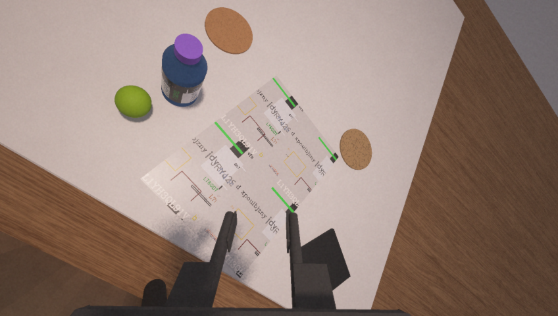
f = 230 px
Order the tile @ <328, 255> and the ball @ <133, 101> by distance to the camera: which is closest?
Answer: The ball
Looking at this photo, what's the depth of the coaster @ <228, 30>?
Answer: 41.6 centimeters
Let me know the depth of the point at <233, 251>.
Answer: 36.4 centimeters
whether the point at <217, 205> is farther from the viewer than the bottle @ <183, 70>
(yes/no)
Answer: Yes
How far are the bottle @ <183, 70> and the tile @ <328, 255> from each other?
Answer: 38.5 centimeters
